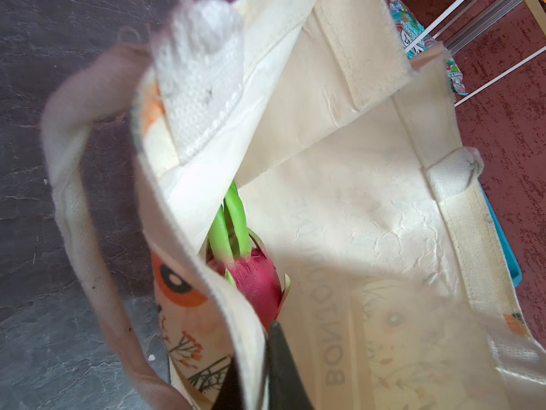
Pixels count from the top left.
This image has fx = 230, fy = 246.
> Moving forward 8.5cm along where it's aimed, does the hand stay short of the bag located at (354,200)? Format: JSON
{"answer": true}
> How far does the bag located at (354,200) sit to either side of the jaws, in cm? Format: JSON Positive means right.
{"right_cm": 10.5}
